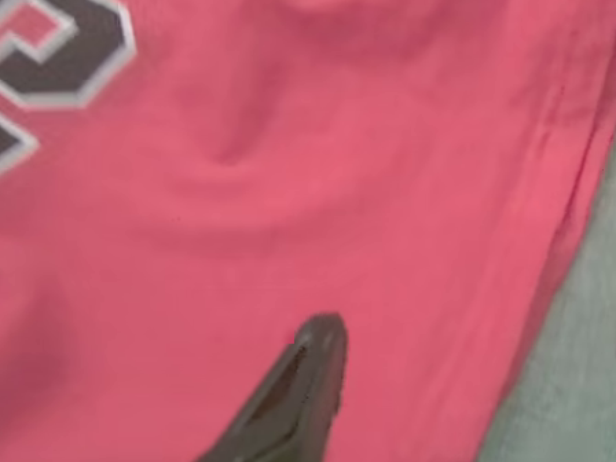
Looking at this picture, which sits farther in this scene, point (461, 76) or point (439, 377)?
point (461, 76)

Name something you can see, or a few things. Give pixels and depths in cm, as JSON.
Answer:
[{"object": "red cloth", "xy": [73, 278], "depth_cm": 17.8}]

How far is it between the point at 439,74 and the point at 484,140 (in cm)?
2.8

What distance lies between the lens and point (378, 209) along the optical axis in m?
0.184

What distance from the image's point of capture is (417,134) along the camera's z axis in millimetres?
199

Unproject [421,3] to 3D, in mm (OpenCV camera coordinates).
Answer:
(35, -71, 213)

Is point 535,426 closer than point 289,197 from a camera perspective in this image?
Yes

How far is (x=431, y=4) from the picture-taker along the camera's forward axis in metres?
0.213

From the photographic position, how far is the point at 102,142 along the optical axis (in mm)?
206

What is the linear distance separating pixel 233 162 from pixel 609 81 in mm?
118

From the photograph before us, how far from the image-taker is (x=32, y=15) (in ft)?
0.734

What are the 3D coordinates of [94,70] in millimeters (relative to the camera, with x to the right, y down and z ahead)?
(-60, -46, 218)

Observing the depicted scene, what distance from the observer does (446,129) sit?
0.657 ft

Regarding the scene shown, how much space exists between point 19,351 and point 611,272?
0.477ft

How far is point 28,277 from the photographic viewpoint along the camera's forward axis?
0.175 metres

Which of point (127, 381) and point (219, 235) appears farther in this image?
point (219, 235)

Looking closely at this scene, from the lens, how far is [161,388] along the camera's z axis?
15.9 cm

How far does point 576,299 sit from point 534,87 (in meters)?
0.072
